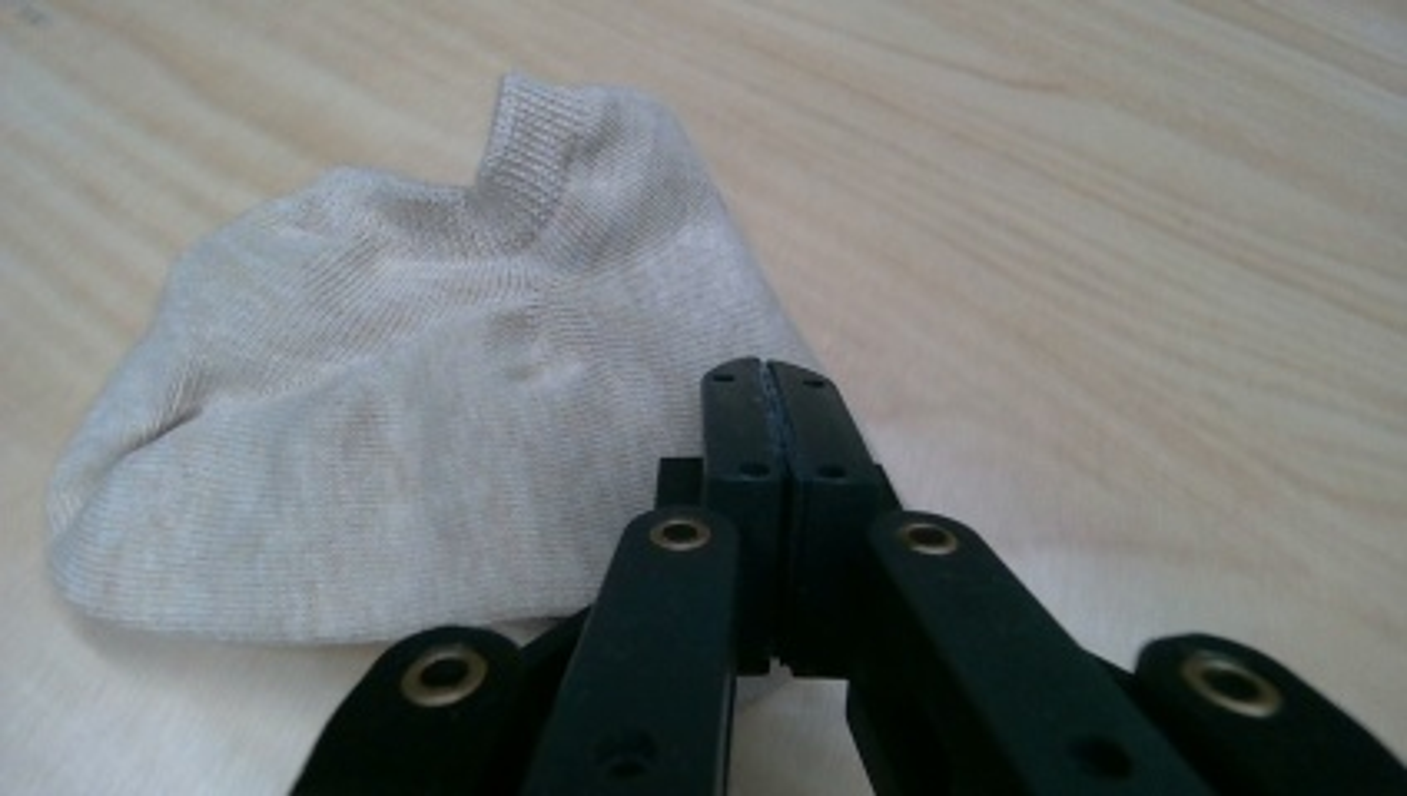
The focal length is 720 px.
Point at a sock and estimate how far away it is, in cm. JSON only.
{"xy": [396, 406], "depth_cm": 9.3}
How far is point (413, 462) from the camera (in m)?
0.091
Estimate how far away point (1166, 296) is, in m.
0.143
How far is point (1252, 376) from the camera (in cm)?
13.6
